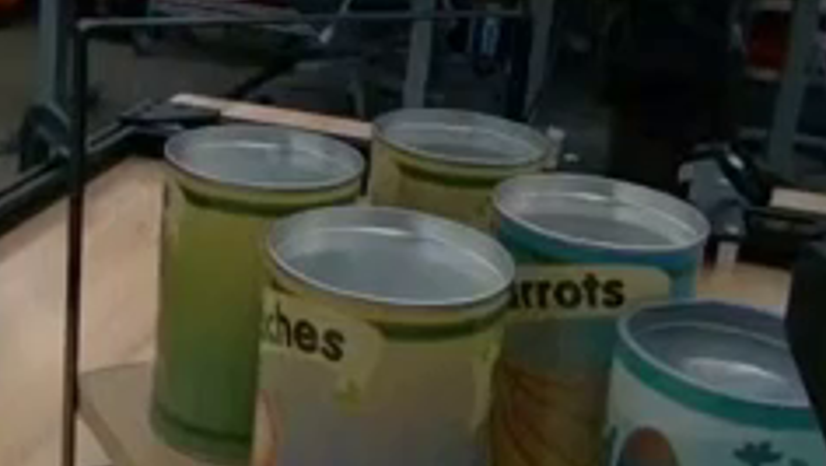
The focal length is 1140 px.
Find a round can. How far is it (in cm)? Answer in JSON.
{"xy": [386, 282], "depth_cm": 29.3}
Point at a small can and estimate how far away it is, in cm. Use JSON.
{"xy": [712, 446], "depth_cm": 27.9}
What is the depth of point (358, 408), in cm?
28.6
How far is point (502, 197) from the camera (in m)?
0.36
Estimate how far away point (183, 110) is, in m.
0.92
